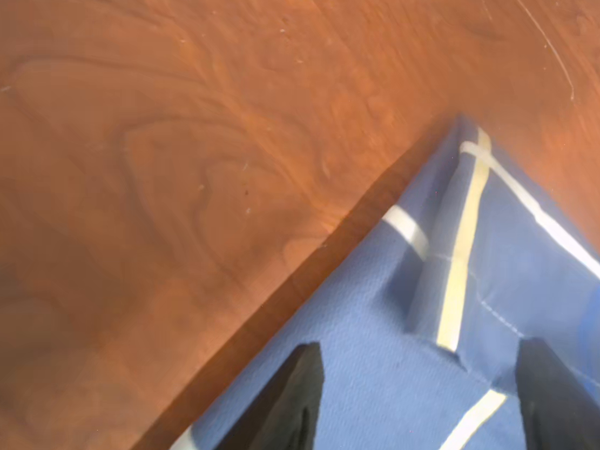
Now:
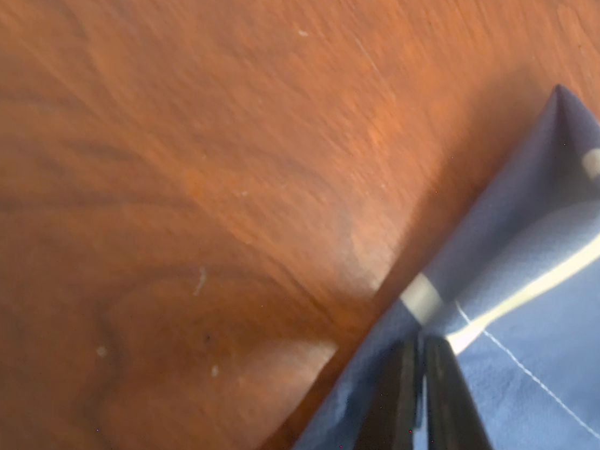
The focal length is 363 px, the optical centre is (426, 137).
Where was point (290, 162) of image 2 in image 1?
[290, 119]
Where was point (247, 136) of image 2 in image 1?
[271, 105]
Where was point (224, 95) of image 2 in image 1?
[262, 86]
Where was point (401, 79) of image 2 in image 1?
[350, 86]
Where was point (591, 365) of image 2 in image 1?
[490, 274]
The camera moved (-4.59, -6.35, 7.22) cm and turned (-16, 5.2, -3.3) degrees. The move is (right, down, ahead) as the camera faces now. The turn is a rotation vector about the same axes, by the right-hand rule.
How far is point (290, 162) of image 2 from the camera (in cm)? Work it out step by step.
In image 1: (290, 119)
Lens distortion: small
Without the rotation = (290, 119) rotated by (16, -5.2, 3.3) degrees = (246, 0)
Shift in y = 0 − 162 = -162 px
Pixels from centre = 0 − 137 = -137 px
Depth = (focal length × move down − pixels from centre × move ahead) ÷ shift = (363 × (-6.35) − (-137) × 7.22) ÷ (-162) = (-2305.05 − (-989.14)) ÷ (-162) = -1315.91 ÷ (-162) = 8.1 cm
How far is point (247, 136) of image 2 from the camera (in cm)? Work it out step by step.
In image 1: (271, 105)
Lens distortion: small
Without the rotation = (271, 105) rotated by (16, -5.2, 3.3) degrees = (222, -18)
Shift in y = -18 − 136 = -154 px
Pixels from centre = -18 − 137 = -155 px
Depth = (focal length × move down − pixels from centre × move ahead) ÷ shift = (363 × (-6.35) − (-155) × 7.22) ÷ (-154) = (-2305.05 − (-1119.1)) ÷ (-154) = -1185.95 ÷ (-154) = 7.7 cm
